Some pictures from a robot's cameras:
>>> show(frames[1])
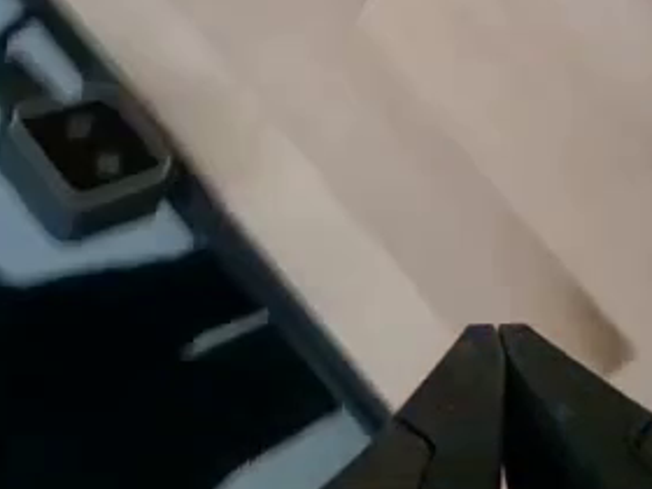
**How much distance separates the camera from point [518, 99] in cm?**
20.8cm

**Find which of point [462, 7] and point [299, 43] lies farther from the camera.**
point [299, 43]

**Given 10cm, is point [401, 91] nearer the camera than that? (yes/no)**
no

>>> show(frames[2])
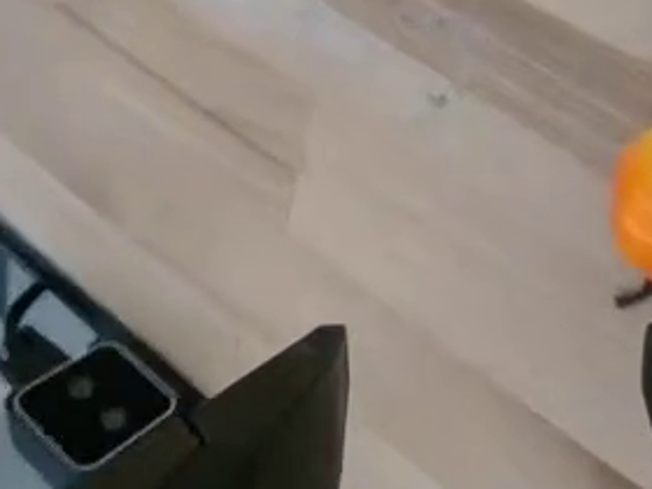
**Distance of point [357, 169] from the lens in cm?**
20.4cm

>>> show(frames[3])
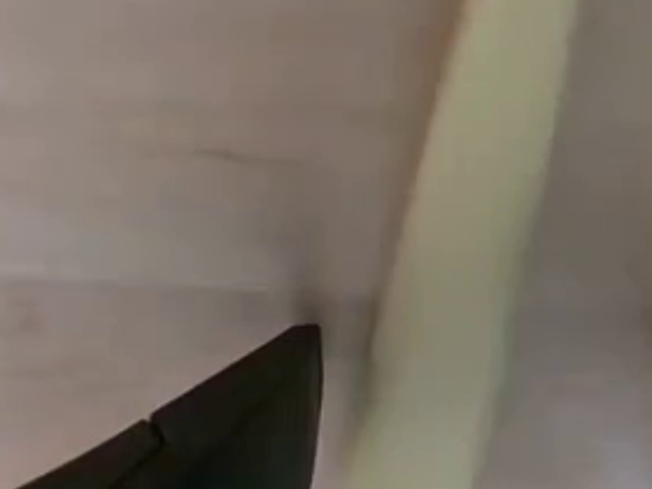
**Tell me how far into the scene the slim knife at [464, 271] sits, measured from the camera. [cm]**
10.7cm

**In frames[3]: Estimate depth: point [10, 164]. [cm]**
10.5cm

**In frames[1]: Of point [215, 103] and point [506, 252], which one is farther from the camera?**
point [215, 103]

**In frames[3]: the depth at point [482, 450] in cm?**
12.2cm

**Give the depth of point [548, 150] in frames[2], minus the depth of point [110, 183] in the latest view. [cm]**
5.9cm

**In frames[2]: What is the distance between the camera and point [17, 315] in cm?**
33.4cm

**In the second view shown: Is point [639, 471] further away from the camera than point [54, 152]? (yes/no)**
no

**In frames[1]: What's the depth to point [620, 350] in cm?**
21.3cm

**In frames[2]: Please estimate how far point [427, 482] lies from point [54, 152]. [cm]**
18.6cm

